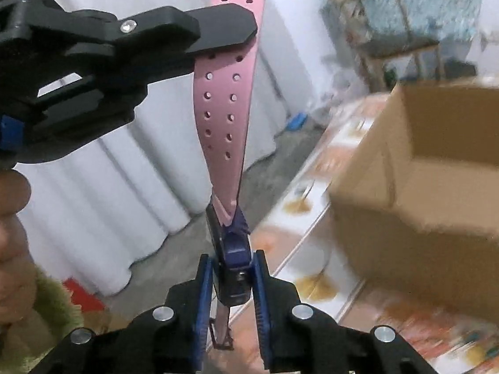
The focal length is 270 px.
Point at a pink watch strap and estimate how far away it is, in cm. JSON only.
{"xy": [221, 77], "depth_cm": 9.3}
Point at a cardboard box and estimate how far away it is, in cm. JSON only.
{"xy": [459, 201], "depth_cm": 23.3}
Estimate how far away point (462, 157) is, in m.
0.276
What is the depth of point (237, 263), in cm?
10.4
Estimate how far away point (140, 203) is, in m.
1.236
